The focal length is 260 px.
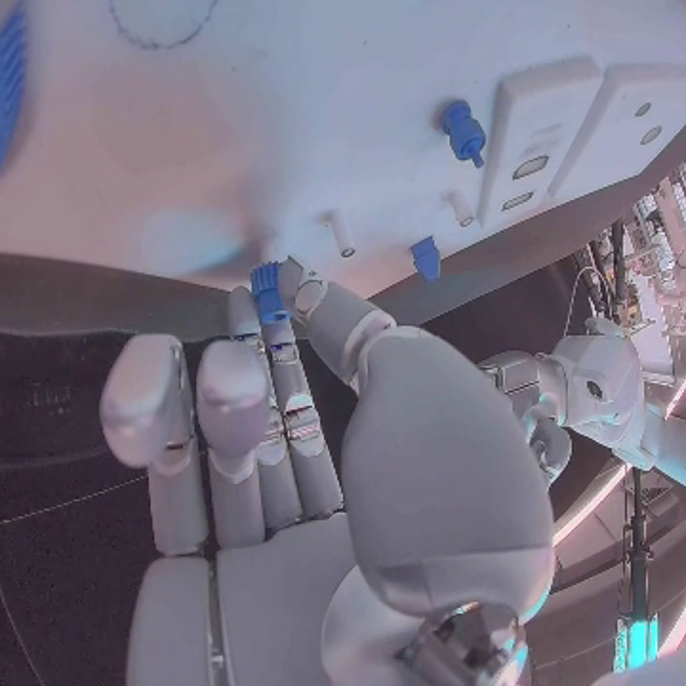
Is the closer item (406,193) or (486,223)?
(406,193)

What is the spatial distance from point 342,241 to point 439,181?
0.063 m

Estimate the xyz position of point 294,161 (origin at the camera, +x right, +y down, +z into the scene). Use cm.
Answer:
(-1.9, -5.6, 8.9)

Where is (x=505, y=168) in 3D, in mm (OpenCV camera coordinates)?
(89, -79, 113)

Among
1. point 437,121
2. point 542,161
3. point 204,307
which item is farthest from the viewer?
point 204,307

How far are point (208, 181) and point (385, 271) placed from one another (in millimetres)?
171

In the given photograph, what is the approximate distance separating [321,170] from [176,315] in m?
0.125

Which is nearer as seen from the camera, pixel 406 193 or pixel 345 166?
pixel 345 166

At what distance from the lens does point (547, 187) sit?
0.464ft

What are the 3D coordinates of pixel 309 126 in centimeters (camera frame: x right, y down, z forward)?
(-1.2, -6.0, 7.7)

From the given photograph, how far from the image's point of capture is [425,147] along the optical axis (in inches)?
4.01

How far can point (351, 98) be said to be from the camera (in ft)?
0.234

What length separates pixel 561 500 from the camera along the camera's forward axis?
3.220 ft

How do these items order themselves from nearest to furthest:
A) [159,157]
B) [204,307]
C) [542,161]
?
1. [159,157]
2. [542,161]
3. [204,307]

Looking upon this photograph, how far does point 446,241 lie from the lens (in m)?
0.209

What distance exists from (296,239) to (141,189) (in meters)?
0.081

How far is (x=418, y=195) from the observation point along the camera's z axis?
0.136 m

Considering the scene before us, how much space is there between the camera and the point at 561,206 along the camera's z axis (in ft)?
0.655

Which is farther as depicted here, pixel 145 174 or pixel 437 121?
pixel 437 121

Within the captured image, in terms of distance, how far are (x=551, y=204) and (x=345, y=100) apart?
0.235m

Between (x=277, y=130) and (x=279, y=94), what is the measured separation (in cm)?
1.2

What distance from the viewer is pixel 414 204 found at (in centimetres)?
14.3

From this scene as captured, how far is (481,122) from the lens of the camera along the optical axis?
0.301ft
